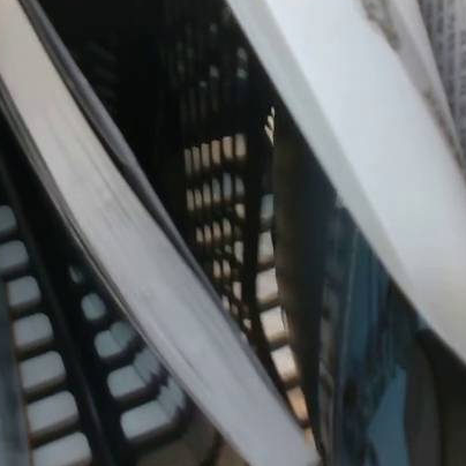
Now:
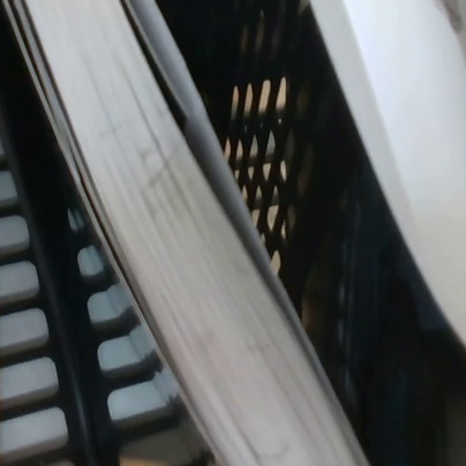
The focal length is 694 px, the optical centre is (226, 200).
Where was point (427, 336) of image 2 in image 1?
on the gripper
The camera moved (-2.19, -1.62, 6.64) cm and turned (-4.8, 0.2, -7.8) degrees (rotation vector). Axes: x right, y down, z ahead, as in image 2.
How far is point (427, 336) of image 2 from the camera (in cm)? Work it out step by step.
Same point in image 1: it moves with the camera, so can't triangulate
Depth by eye ≈ 10.8 cm
